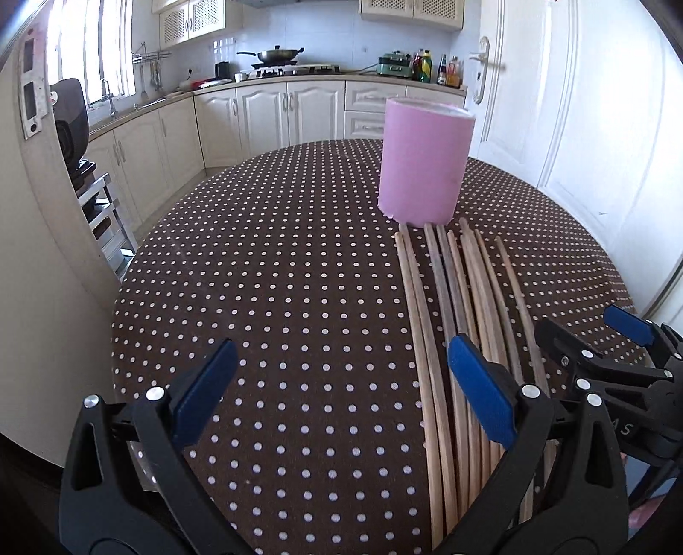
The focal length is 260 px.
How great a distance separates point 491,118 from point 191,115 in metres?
1.750

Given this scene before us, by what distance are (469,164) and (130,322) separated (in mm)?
430

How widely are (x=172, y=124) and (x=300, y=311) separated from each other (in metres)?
1.724

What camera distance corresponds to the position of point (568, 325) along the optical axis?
0.435 feet

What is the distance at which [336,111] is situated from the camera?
1.414 m

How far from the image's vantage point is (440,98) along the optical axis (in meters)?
1.271

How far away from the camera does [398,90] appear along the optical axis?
128.5 cm

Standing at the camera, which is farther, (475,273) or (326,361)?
(475,273)

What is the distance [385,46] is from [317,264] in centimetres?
200.6

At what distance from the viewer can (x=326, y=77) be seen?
1271 millimetres

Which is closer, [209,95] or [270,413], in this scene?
[270,413]

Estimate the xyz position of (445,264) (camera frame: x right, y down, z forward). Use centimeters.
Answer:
(7.1, 0.0, 17.8)

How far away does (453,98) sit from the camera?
4.099 feet

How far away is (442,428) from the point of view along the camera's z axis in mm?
96

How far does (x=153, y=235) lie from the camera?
195 mm

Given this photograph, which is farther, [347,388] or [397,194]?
[397,194]

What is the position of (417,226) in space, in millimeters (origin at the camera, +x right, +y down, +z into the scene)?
(61, -31, 213)

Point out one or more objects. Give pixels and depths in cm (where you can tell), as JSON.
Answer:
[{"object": "white door", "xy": [576, 128]}, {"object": "counter", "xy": [278, 97], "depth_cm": 136.2}, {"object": "pink cylindrical holder", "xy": [425, 167], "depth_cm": 19.1}, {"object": "brown polka-dot table", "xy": [278, 278], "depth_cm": 16.2}]
